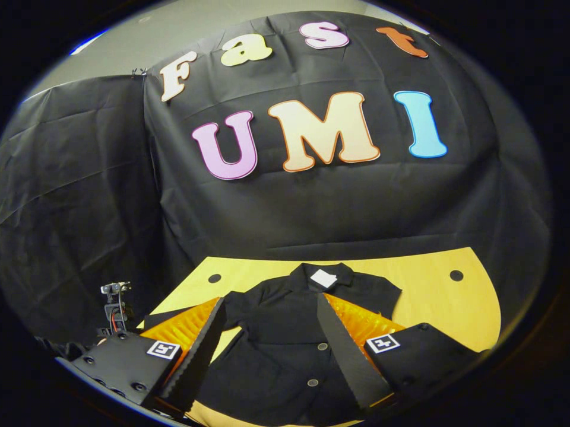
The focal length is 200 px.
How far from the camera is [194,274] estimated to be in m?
0.690

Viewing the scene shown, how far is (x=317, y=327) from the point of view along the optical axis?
0.376m

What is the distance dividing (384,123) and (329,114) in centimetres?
19.5

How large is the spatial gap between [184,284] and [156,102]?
100.1 cm

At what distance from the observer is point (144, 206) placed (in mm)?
800

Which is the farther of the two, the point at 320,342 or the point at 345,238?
the point at 345,238

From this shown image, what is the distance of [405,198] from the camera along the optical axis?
638 mm

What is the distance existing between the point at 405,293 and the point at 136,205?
44.59 inches

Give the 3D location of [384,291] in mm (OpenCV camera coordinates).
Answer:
(269, 221, 429)

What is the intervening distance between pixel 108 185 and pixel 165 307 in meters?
0.653

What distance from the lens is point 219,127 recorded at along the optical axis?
698 mm

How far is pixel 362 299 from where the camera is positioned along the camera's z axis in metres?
0.428

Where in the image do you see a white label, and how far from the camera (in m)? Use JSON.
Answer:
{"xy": [323, 277], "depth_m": 0.556}

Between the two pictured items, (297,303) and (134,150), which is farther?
(134,150)

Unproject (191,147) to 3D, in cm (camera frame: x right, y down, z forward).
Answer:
(-40.4, -34.5, 76.1)

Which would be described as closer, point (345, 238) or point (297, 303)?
point (297, 303)

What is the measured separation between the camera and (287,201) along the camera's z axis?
77.8 cm

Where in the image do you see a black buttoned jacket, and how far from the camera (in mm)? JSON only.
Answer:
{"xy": [281, 333], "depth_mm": 375}

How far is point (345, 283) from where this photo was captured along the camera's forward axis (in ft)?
1.612

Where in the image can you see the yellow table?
(440, 308)
